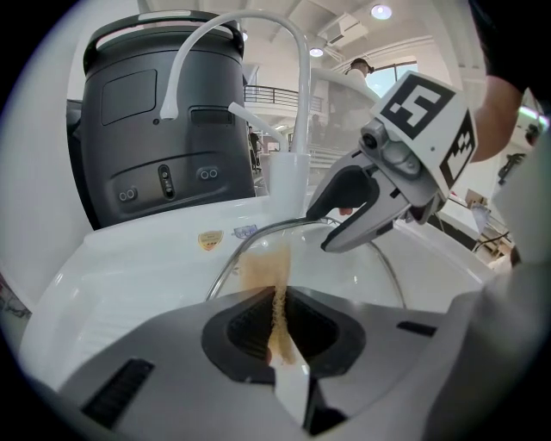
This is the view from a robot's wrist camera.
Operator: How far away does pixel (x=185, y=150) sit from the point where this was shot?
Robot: 28.0 cm from the camera.
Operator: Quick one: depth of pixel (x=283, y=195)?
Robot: Roughly 17.8 cm.
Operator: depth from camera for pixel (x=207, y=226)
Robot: Roughly 20.9 cm.
